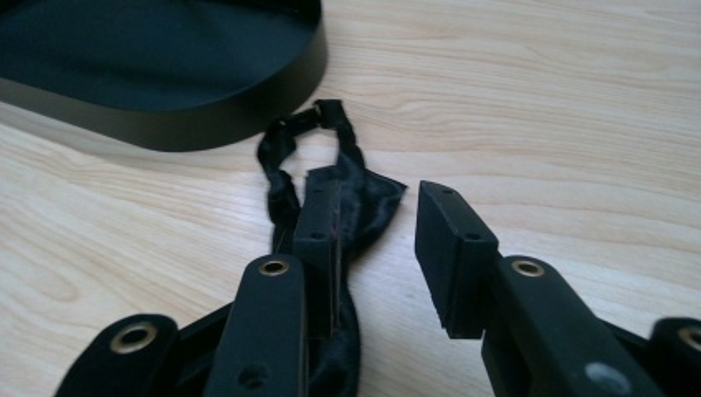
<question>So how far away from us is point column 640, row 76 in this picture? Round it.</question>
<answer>8 in</answer>
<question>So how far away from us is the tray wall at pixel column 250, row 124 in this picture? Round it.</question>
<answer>8 in</answer>
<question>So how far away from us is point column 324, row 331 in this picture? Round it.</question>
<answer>3 in</answer>
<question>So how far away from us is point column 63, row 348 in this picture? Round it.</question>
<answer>6 in</answer>
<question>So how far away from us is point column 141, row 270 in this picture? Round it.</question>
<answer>6 in</answer>
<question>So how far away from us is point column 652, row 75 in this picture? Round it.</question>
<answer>8 in</answer>
